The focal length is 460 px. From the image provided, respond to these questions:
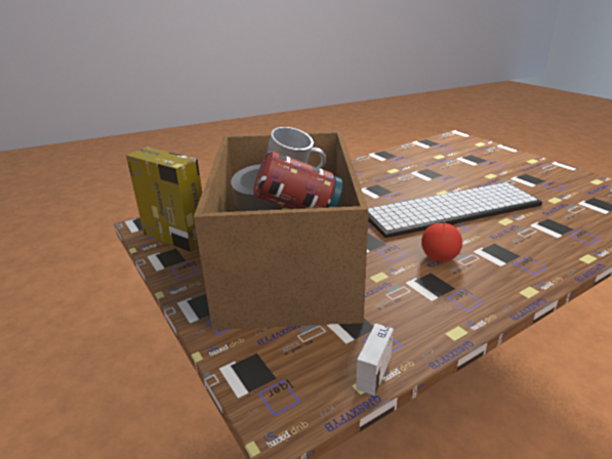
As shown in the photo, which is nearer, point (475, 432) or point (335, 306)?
point (335, 306)

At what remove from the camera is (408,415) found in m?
1.409

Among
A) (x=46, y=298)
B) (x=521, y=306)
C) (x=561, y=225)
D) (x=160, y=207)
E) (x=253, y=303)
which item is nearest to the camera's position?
(x=253, y=303)

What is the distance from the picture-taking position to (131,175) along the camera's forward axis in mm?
1010

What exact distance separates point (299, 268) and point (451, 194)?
2.016 feet

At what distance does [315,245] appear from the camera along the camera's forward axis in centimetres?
71.6

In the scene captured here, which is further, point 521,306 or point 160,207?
point 160,207

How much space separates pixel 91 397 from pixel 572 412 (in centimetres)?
150.4

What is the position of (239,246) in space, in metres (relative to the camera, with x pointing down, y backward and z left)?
(0.026, -0.711, 0.103)

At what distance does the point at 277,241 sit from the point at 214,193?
175mm

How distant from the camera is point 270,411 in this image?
644 mm

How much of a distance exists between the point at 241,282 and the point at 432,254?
40.2 centimetres

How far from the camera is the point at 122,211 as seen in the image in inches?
104.75

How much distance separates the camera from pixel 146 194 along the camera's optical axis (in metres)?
1.010

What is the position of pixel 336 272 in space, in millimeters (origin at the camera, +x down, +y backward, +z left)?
(68, -742, -49)

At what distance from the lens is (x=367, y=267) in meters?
0.941

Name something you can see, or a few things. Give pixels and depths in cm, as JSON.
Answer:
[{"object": "box", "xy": [166, 195], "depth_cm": 96.9}, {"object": "jar", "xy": [295, 183], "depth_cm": 76.0}, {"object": "keyboard", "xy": [449, 209], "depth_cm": 111.7}]

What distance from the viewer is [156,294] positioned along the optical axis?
2.897 ft
